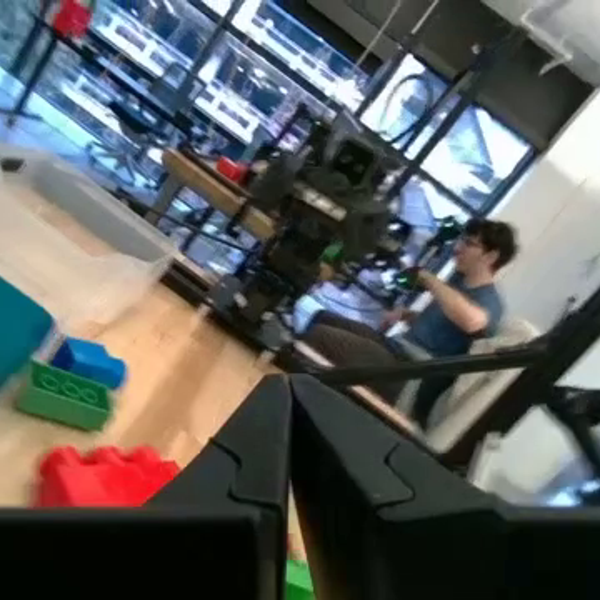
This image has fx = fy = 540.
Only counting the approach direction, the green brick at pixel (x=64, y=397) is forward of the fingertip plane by 0.228m.
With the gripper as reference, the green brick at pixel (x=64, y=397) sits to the left.
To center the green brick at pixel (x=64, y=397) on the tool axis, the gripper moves 0.134m to the left and 0.130m down.
